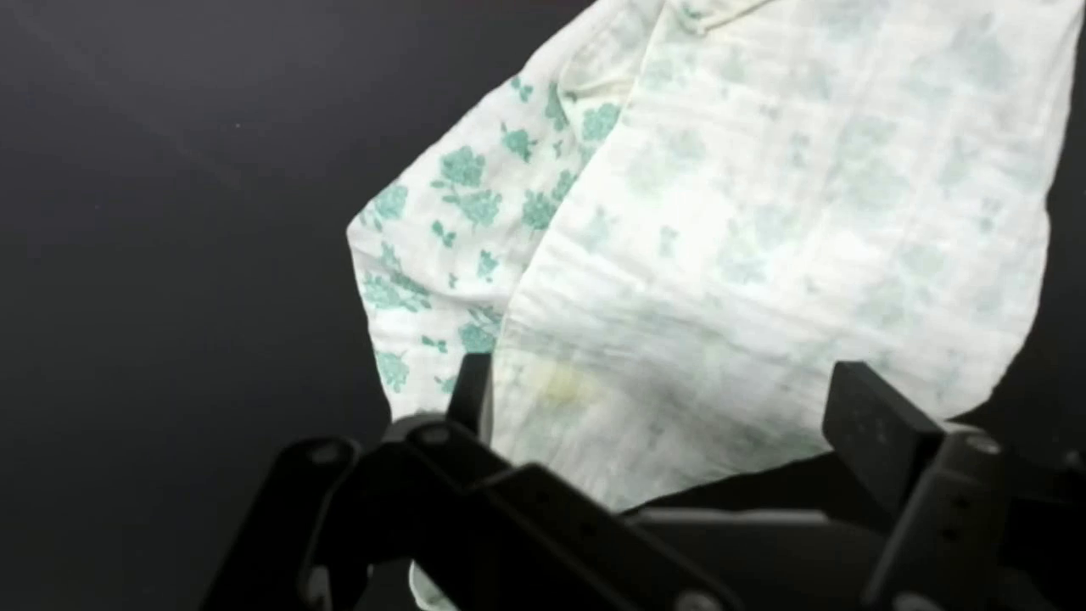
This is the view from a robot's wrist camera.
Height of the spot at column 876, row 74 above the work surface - 3 centimetres
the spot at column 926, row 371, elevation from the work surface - 4 centimetres
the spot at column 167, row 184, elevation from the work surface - 0 centimetres
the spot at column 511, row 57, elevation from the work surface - 0 centimetres
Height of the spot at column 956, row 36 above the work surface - 4 centimetres
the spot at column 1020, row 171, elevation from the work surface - 4 centimetres
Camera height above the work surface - 22 centimetres
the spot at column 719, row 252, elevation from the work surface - 3 centimetres
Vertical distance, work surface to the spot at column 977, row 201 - 4 centimetres
